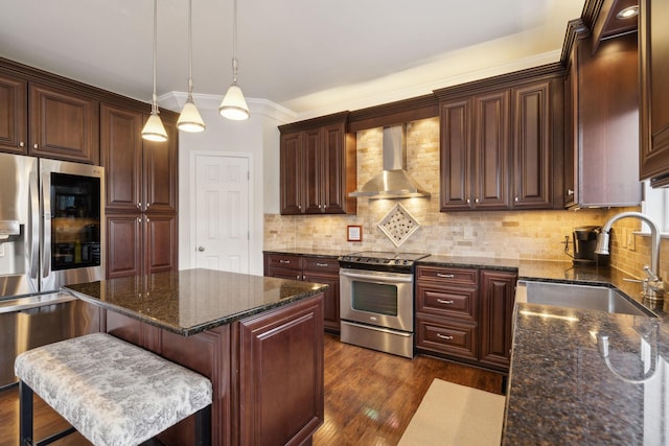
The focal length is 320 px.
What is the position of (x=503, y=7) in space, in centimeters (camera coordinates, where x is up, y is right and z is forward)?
(152, 119, 228)

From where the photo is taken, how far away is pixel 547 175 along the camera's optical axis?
2703 millimetres

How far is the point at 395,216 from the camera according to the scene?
3.84 metres

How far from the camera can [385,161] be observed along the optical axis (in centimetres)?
366

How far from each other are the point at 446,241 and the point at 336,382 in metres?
1.86

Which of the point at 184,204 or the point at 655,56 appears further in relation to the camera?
the point at 184,204

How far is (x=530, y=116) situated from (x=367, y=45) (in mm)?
1520

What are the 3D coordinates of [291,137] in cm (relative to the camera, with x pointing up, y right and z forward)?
(113, -57, 424)

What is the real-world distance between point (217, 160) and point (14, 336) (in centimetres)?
240

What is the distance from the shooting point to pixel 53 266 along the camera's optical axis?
106 inches

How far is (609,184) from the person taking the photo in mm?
2021

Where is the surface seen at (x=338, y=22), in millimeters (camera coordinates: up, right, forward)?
(1522, 28, 2451)

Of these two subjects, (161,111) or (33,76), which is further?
(161,111)

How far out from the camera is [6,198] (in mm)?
2449

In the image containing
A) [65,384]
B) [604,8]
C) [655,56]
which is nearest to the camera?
[655,56]

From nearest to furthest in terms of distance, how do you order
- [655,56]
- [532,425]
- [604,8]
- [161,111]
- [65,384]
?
[532,425] → [655,56] → [65,384] → [604,8] → [161,111]

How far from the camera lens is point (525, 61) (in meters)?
3.02

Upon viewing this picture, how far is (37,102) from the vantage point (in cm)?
264

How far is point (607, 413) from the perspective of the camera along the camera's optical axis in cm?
58

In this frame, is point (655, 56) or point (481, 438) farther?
point (481, 438)

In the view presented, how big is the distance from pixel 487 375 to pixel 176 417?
244cm

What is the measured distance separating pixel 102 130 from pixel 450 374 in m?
3.84

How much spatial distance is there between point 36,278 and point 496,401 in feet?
11.9
